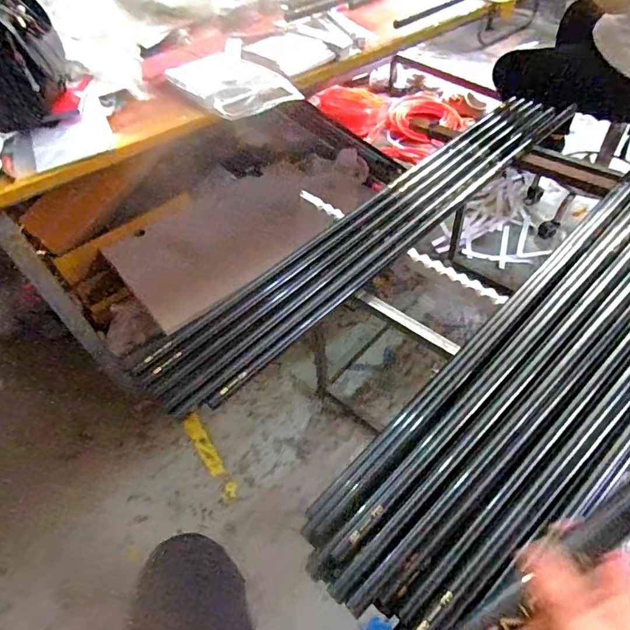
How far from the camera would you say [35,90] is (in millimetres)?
720

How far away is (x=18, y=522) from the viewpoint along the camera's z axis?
1133 mm

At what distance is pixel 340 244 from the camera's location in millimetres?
868

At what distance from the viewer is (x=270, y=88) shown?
0.81 m

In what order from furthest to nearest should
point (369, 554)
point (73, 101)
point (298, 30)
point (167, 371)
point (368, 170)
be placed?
point (368, 170) → point (298, 30) → point (73, 101) → point (167, 371) → point (369, 554)

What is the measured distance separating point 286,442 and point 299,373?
194 mm

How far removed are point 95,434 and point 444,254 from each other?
1207 mm

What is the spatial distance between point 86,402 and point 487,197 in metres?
1.49

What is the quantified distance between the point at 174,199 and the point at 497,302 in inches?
37.67

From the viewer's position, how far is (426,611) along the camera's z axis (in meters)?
0.47

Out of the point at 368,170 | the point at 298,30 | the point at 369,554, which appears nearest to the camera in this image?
the point at 369,554

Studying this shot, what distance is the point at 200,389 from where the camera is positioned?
69.2 centimetres

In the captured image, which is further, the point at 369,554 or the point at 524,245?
the point at 524,245

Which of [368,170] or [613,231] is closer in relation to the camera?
[613,231]

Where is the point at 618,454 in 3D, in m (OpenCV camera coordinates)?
(0.377, 0.173, 0.552)

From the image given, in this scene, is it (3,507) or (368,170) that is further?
(368,170)

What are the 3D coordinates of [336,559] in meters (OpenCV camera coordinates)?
(0.024, 0.264, 0.479)

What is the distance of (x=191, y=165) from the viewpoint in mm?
1321

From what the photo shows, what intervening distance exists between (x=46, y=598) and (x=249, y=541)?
1.729 feet

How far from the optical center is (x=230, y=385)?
2.252ft

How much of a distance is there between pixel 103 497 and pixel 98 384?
0.986 ft

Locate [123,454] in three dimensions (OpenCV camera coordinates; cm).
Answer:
(-52.5, 38.3, 121.8)

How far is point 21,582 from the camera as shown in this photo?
108.9 cm
